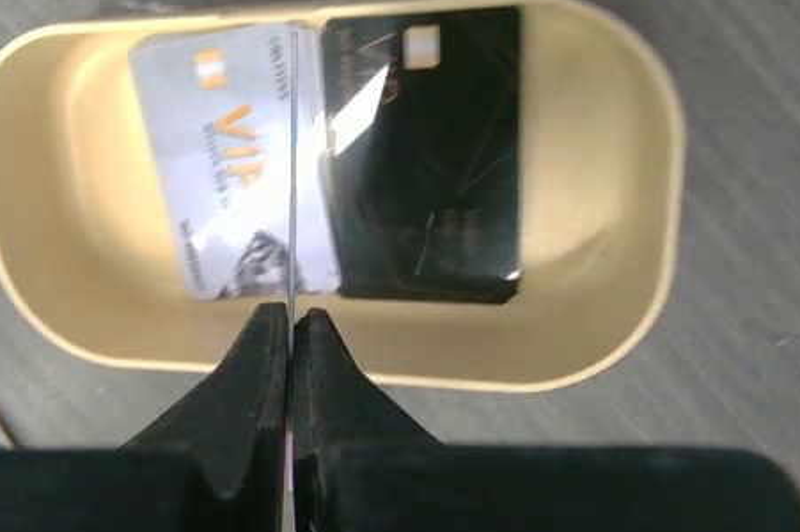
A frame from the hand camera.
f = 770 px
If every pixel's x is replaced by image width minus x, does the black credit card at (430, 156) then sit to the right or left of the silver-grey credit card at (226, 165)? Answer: left
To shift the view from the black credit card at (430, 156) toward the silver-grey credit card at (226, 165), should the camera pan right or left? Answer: left
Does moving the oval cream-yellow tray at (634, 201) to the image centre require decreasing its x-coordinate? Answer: yes
